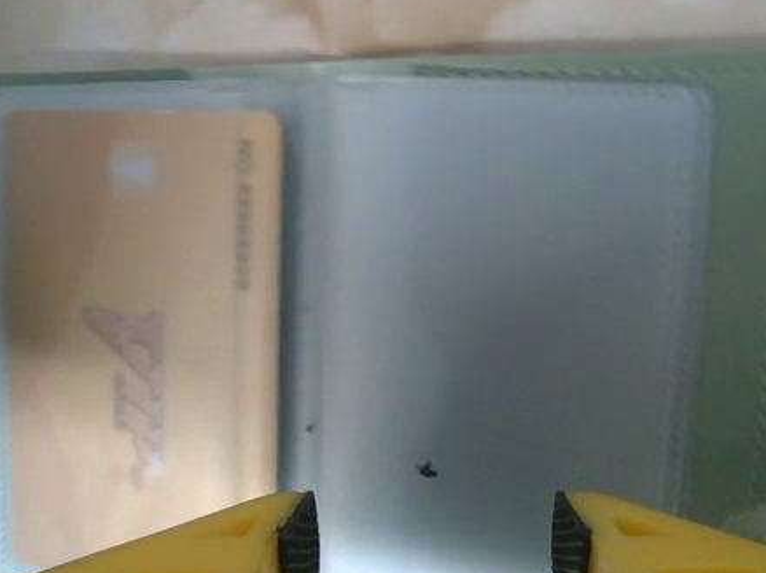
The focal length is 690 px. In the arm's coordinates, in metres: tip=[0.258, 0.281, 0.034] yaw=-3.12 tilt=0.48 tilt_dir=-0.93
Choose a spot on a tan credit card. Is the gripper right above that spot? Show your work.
Tan credit card: pixel (142, 215)
Spot straight below the gripper: (467, 479)
Gap right in the image ≈ -0.057 m
Gap up in the image ≈ 0.042 m
Image right, in the arm's axes = (cos(yaw), sin(yaw)) = (cos(-3.12), sin(-3.12)) = (-1.000, -0.022)
Image up, in the arm's axes = (-sin(yaw), cos(yaw)) = (0.022, -1.000)
Move = gap right * image right + gap up * image up = -0.057 * (-1.000, -0.022) + 0.042 * (0.022, -1.000) = (0.058, -0.041) m
New position = tip + move = (0.258, 0.281) + (0.058, -0.041) = (0.316, 0.240) m
Distance to move = sqrt(0.058^2 + (-0.041)^2) = 0.071 m
Lined up (within 0.02 m)? 0.071 >= 0.02, so no
